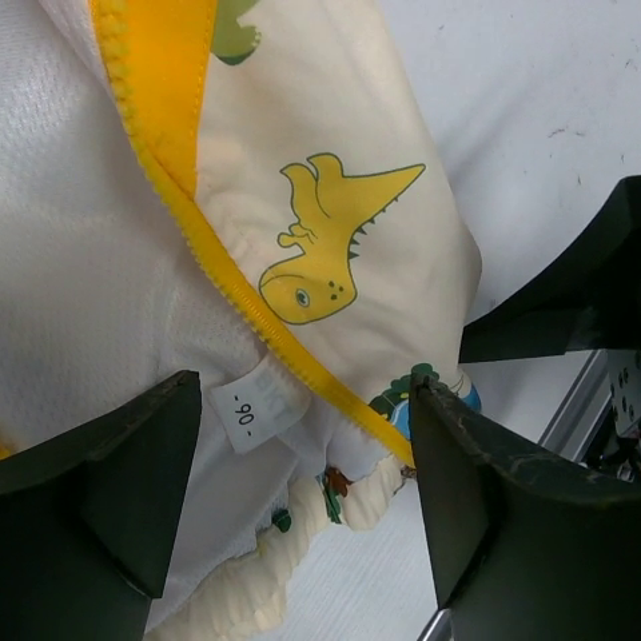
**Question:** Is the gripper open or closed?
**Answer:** The gripper is open, with a gap between its two black fingers.

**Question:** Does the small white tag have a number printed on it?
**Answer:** Yes, it does.

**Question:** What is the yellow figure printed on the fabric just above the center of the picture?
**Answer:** It is a cartoon dinosaur.

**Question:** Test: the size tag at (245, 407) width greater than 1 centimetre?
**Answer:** yes

